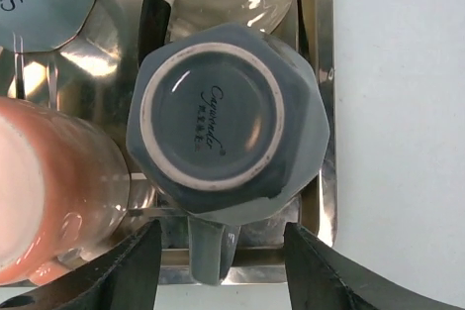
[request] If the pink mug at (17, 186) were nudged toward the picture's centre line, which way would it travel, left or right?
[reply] Right
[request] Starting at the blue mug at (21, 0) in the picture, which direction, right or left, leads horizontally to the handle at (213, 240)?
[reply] Right
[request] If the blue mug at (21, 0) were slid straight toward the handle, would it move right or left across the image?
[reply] Right
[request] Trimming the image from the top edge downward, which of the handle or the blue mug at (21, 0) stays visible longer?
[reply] The handle
